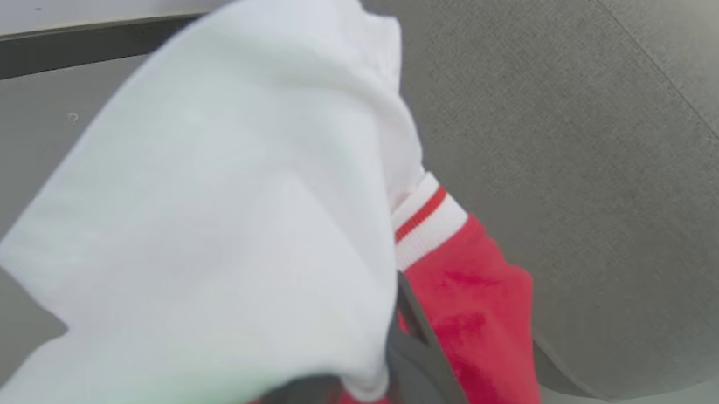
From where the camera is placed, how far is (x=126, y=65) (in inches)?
17.87

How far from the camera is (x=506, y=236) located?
36.1cm

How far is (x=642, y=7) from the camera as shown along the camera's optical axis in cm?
29.3

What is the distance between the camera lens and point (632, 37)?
28.8 cm

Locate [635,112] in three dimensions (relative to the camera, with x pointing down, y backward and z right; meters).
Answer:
(-0.063, -0.290, 0.192)

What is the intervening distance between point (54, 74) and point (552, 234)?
471 millimetres

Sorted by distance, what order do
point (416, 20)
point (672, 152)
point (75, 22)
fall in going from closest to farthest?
point (672, 152) → point (416, 20) → point (75, 22)

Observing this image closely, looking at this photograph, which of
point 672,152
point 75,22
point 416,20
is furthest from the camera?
point 75,22

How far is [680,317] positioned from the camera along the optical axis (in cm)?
31.1

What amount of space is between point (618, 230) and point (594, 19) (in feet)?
0.502

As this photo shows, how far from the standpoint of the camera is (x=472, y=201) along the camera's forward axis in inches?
14.42

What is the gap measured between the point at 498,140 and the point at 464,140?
28mm

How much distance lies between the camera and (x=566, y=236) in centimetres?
33.3

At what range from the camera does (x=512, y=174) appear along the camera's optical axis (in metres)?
0.339

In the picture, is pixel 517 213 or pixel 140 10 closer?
pixel 517 213

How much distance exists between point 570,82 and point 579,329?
20.7 centimetres

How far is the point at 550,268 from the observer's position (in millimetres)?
350

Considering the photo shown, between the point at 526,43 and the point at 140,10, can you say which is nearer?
the point at 526,43

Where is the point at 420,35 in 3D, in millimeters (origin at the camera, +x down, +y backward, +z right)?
(-133, -342, 49)

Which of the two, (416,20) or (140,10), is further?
(140,10)

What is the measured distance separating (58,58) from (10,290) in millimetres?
239

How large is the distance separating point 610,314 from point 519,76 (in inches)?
8.11

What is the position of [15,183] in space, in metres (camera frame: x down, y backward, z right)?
(-0.015, -0.332, -0.270)
